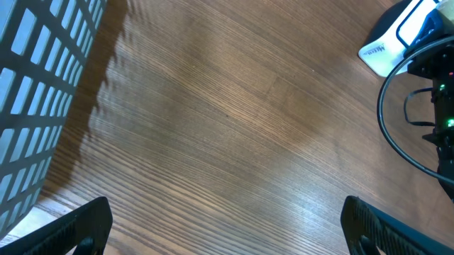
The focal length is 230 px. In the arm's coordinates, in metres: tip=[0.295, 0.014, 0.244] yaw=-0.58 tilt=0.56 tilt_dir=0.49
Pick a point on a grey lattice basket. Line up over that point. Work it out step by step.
Grey lattice basket: at (47, 27)
Going straight down, the gripper lands at: (175, 154)
Error right in the image ≈ -0.102 m
Error up in the image ≈ 0.104 m
Image right, in the arm's axes = (cos(yaw), sin(yaw)) = (cos(-0.58), sin(-0.58)) = (0.836, -0.548)
Image up, in the arm's axes = (-sin(yaw), cos(yaw)) = (0.548, 0.836)
Move = error right × image right + error up × image up = -0.102 × (0.836, -0.548) + 0.104 × (0.548, 0.836) = (-0.028, 0.143) m
New position = tip + move = (0.295, 0.014) + (-0.028, 0.143) = (0.267, 0.157) m
Length of the move = √((-0.028)² + 0.143²) = 0.146 m
Lined up to begin with (within 0.02 m)? 0.146 ≥ 0.02, so no
